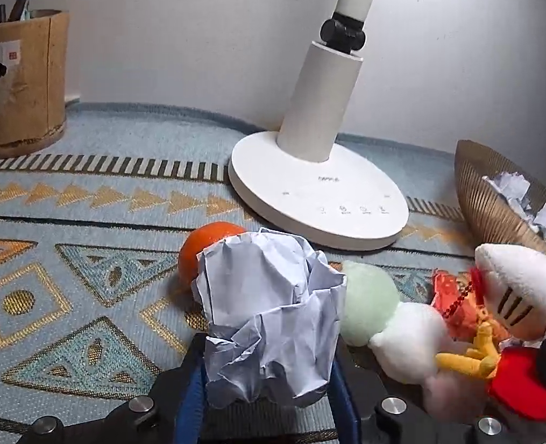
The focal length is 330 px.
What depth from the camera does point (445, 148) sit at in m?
0.395

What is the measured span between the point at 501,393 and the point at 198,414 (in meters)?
0.105

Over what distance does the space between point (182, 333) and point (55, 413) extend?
72 millimetres

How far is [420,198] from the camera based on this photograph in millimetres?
339

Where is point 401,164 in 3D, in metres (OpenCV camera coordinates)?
(0.157, -0.072, 0.381)

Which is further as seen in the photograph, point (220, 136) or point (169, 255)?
point (220, 136)

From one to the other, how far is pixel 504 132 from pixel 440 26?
0.197 meters

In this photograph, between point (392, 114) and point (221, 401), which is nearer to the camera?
point (221, 401)

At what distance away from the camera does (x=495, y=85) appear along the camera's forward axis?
33.9 centimetres

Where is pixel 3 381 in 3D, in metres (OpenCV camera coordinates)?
(-0.119, 0.066, 0.095)

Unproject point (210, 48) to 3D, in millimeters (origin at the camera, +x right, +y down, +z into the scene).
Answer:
(-59, -170, 287)

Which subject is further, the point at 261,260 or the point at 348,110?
the point at 348,110

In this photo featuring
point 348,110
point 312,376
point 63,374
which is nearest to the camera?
point 312,376

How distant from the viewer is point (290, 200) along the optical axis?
0.754 feet

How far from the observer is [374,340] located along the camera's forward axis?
150 mm

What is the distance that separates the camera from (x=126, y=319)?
0.143 meters

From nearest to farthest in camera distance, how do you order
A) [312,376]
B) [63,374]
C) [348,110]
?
1. [312,376]
2. [63,374]
3. [348,110]

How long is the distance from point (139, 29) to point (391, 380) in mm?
347

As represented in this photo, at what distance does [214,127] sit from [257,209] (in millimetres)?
142

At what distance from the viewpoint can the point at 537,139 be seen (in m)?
0.396

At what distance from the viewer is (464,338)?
180 millimetres

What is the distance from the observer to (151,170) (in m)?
0.246

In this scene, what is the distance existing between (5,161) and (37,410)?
221 millimetres
